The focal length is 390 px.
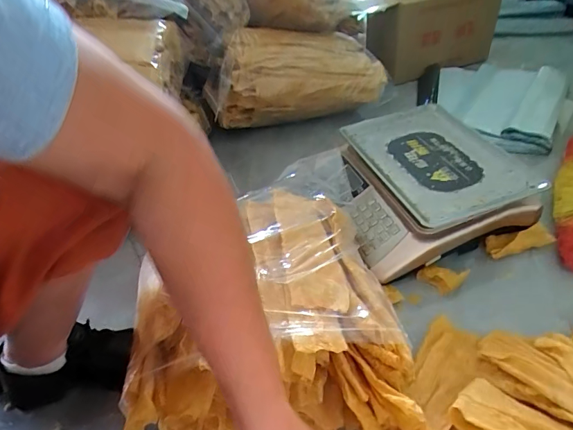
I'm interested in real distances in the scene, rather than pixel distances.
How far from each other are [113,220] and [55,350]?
29.5 centimetres

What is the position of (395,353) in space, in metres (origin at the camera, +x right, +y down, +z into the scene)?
(0.130, 0.166, 0.473)

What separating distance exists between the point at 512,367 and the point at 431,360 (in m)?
0.102

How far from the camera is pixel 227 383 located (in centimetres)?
30.1

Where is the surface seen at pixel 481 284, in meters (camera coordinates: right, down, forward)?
(0.362, 0.129, 0.729)

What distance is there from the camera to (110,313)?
0.829m

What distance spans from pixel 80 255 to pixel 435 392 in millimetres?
463

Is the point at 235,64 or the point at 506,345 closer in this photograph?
the point at 506,345

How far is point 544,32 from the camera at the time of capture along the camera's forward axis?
1357 mm

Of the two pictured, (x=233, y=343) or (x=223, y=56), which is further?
(x=223, y=56)

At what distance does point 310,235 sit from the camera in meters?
0.592

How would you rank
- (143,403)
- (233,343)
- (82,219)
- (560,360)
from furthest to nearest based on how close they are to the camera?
(560,360) → (143,403) → (82,219) → (233,343)

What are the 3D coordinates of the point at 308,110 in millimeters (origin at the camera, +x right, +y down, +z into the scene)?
(59, -278, 1049)

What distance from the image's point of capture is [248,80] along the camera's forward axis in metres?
0.958

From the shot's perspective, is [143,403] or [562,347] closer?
[143,403]

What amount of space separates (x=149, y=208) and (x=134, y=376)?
25.6 cm

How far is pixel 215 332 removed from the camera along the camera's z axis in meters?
0.296

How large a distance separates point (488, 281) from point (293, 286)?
41.8 cm

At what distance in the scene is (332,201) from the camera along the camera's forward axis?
68.7cm

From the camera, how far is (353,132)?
89.3cm

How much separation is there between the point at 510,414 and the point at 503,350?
0.092 metres

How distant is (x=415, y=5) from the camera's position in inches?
40.61

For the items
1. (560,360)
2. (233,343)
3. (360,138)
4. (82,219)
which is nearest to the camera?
(233,343)
